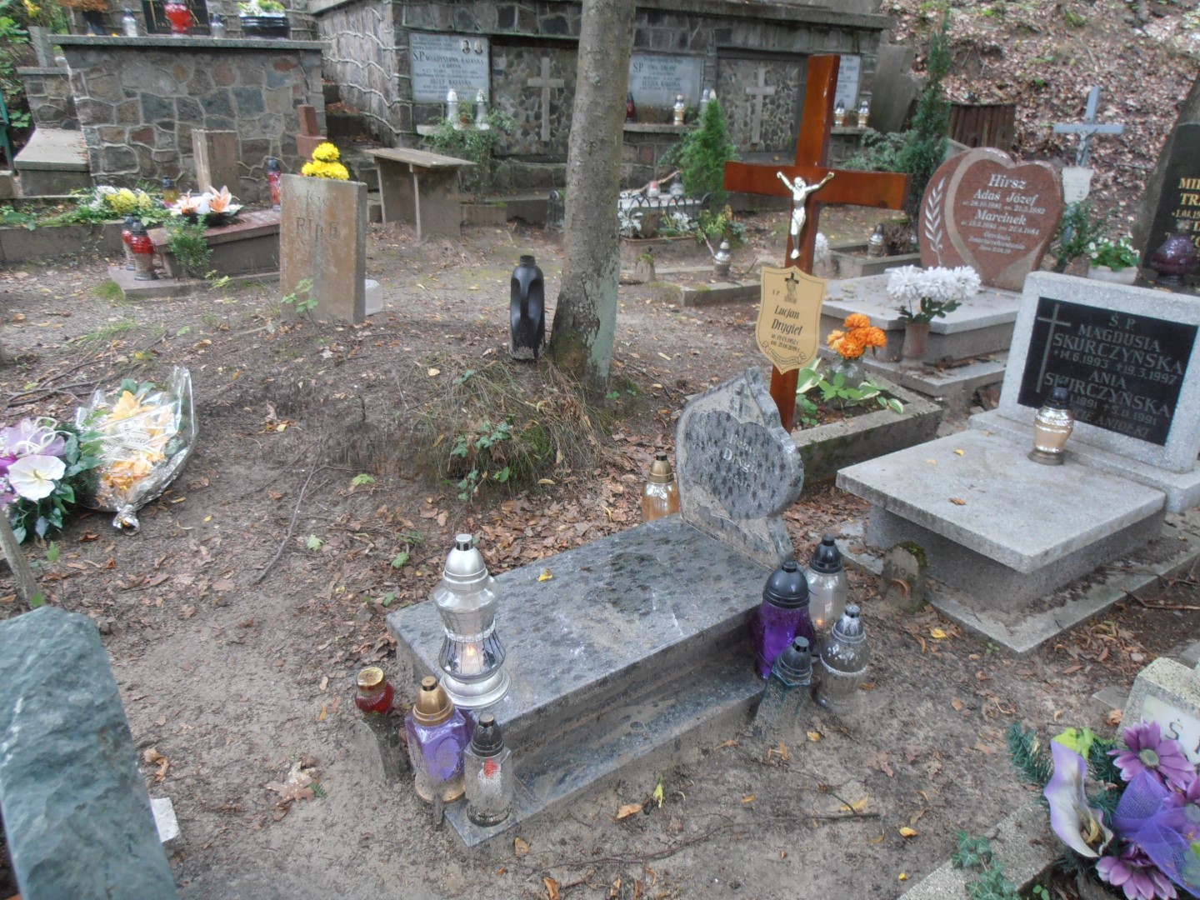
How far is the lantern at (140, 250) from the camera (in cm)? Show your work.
Endpoints: (138, 221), (147, 280)
Actual span ~ 33.5 cm
Span in the image = sqrt((147 - 138)**2 + (280 - 221)**2) = 60 px
Focal length ~ 830 px
Depth = focal length * actual span / span in the image = 830 * 33.5 / 60 = 463.4 cm
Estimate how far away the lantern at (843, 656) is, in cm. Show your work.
Endpoints: (848, 603), (840, 709)
Actual span ~ 24.9 cm
Span in the image = sqrt((848 - 840)**2 + (709 - 603)**2) = 106 px
Depth = focal length * actual span / span in the image = 830 * 24.9 / 106 = 195.0 cm
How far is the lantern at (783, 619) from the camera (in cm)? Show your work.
Endpoints: (790, 559), (764, 678)
Actual span ~ 29.0 cm
Span in the image = sqrt((790 - 764)**2 + (678 - 559)**2) = 122 px
Depth = focal length * actual span / span in the image = 830 * 29.0 / 122 = 197.3 cm
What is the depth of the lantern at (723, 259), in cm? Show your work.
Endpoints: (724, 238), (721, 280)
Actual span ~ 23.6 cm
Span in the image = sqrt((724 - 721)**2 + (280 - 238)**2) = 42 px
Depth = focal length * actual span / span in the image = 830 * 23.6 / 42 = 466.4 cm
